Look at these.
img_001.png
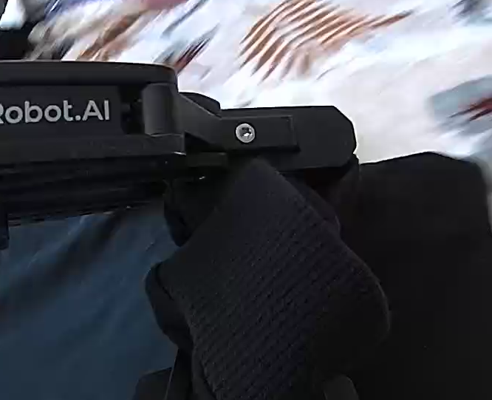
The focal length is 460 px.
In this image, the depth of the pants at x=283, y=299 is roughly 92 millimeters.
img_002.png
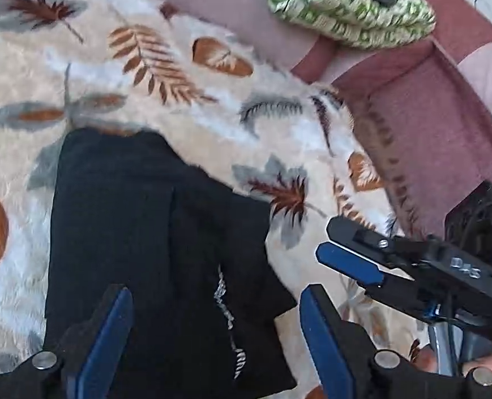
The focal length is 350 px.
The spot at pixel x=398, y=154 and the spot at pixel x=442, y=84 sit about 243 millimeters from each other.
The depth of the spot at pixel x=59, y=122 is 262 millimeters.
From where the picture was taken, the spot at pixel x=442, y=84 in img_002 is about 797 millimeters away.
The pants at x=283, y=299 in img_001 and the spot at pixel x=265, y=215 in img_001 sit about 21 millimeters from each other.
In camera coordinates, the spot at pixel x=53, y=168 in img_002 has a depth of 236 millimeters.
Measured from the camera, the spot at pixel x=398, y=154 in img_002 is 825 millimeters away.
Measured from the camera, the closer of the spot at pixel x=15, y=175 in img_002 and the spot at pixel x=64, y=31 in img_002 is the spot at pixel x=15, y=175 in img_002.
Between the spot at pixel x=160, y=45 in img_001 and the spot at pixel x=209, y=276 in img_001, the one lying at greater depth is the spot at pixel x=160, y=45 in img_001.
